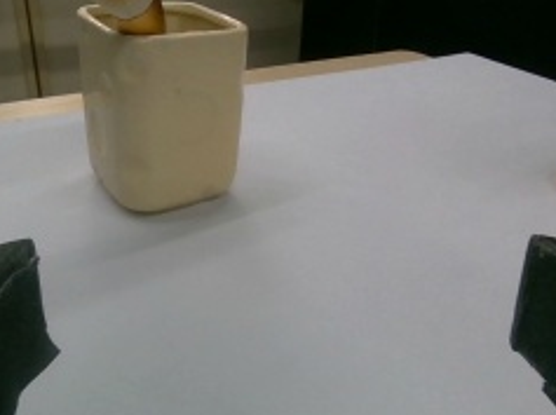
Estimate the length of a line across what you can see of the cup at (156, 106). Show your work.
Actual span ~ 9.4 cm
Endpoints: (85, 106), (240, 106)
Span in pixels = 240 - 85 = 155 px
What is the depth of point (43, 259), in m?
0.277
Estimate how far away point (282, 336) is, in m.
0.240
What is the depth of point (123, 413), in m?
0.201
